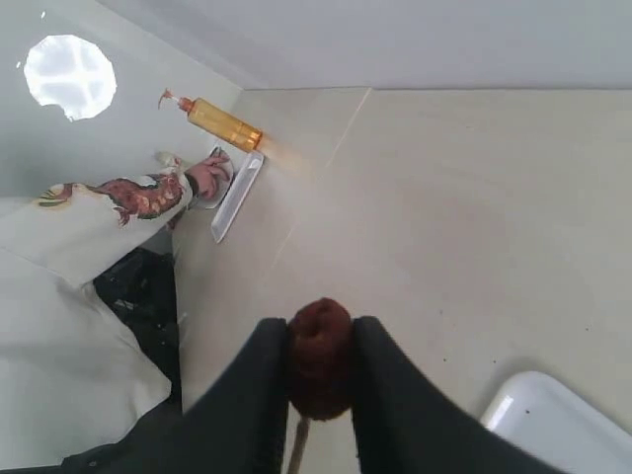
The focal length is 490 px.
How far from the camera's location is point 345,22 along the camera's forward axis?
1.898ft

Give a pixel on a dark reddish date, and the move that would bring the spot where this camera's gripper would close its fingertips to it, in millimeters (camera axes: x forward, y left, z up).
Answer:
(321, 360), offset (-18, 0, 4)

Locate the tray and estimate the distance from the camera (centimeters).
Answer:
[563,426], 31.0 centimeters

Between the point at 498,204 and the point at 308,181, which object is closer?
the point at 498,204

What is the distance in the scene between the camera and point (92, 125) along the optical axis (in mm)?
1583

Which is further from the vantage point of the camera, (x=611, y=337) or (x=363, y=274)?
(x=363, y=274)

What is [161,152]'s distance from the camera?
1.681 meters

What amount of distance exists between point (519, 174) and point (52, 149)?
154.5cm

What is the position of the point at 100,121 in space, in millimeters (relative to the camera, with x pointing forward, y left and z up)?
(1586, 694, 309)

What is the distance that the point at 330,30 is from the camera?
0.634 metres

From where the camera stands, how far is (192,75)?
1.605 m

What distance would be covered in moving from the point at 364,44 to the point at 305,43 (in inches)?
6.67

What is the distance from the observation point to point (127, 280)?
1498 millimetres

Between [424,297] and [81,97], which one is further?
[81,97]

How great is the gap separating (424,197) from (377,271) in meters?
0.098

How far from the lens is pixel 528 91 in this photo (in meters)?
0.476

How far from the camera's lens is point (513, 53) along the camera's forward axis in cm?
43.6

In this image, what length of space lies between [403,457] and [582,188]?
377 mm

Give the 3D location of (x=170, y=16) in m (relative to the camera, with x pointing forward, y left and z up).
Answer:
(1.106, 0.326, 0.454)
